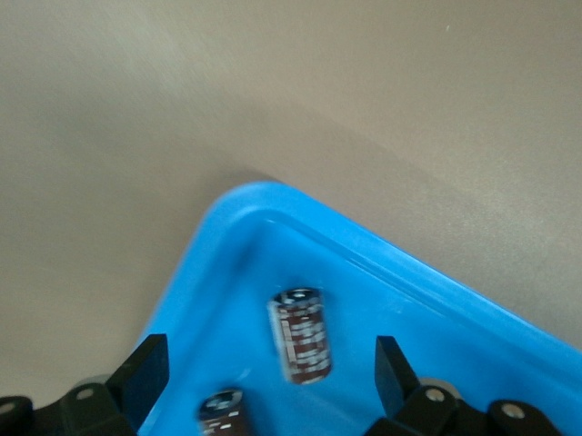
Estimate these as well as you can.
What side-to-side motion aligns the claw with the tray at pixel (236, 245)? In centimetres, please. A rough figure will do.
left by 2 centimetres

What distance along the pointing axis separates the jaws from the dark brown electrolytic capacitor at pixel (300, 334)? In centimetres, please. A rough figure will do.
2 centimetres

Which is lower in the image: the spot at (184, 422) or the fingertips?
the spot at (184, 422)

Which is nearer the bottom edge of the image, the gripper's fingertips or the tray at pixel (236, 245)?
the gripper's fingertips

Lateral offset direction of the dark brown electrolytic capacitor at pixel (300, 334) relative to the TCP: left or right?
right

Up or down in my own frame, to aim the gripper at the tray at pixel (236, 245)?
up

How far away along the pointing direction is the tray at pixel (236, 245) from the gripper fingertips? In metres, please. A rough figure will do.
0.04 metres

